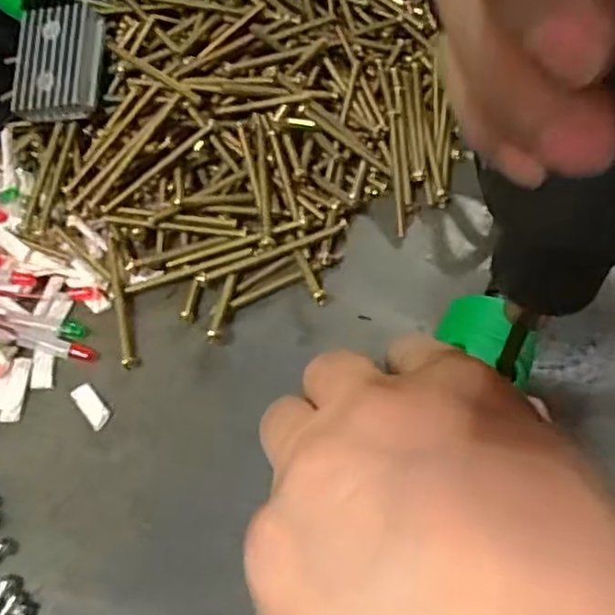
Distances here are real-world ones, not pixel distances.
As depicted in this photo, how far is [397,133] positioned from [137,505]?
0.181 meters

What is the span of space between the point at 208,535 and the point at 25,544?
0.056 meters

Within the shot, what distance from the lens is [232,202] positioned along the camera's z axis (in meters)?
0.274

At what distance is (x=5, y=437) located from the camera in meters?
0.231

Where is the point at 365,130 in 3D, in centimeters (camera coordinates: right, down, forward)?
(2.5, -7.6, 29.3)

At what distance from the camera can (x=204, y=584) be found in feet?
0.671

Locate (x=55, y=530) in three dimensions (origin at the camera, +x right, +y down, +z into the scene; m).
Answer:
(-0.079, 0.070, 0.213)

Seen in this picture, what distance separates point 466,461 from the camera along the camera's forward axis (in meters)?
0.131

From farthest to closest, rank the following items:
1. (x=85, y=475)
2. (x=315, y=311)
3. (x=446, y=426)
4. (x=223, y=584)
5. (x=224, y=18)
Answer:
(x=224, y=18)
(x=315, y=311)
(x=85, y=475)
(x=223, y=584)
(x=446, y=426)

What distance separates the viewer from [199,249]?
26.7 centimetres

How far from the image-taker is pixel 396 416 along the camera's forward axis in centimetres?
14.1

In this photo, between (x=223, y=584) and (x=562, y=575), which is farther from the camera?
(x=223, y=584)

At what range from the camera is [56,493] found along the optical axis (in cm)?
22.0

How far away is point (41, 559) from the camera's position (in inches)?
8.18

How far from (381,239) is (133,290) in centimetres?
10.1

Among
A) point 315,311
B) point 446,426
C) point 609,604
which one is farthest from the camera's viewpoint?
point 315,311

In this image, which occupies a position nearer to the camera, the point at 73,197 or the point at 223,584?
the point at 223,584

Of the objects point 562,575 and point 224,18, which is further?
point 224,18

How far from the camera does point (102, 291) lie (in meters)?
0.264

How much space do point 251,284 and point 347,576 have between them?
6.02 inches

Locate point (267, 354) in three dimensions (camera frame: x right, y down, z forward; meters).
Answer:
(-0.015, 0.017, 0.250)

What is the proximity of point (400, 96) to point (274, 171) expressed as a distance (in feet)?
0.215

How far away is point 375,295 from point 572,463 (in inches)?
5.41
